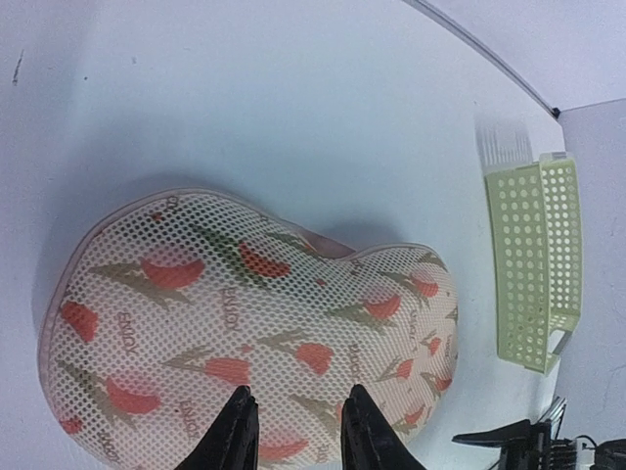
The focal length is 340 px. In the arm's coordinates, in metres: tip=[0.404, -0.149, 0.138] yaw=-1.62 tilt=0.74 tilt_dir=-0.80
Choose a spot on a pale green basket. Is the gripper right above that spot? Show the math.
Pale green basket: pixel (533, 198)
Spot straight below the gripper: (225, 347)
Gap right in the picture ≈ 0.346 m
Gap up in the picture ≈ 0.106 m
Picture right, in the arm's axes = (cos(yaw), sin(yaw)) = (cos(-1.62), sin(-1.62)) = (-0.049, -0.999)
Picture up, in the arm's axes = (-sin(yaw), cos(yaw)) = (0.999, -0.049)
Move = gap right × picture right + gap up × picture up = 0.346 × (-0.049, -0.999) + 0.106 × (0.999, -0.049) = (0.089, -0.351) m
New position = tip + move = (0.404, -0.149) + (0.089, -0.351) = (0.493, -0.500) m
Length of the move = √(0.089² + (-0.351)²) = 0.362 m
Lined up (within 0.02 m)? 0.362 ≥ 0.02, so no
